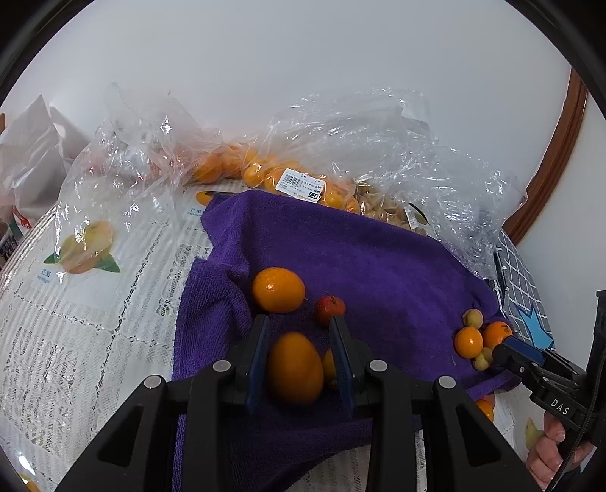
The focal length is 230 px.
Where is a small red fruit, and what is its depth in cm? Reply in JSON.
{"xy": [329, 306], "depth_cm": 15.9}
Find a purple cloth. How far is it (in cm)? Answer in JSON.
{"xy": [407, 293], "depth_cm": 22.6}
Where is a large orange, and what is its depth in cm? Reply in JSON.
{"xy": [468, 340], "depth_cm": 17.2}
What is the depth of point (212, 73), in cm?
24.4
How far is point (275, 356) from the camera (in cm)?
11.1
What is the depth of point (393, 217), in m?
0.304
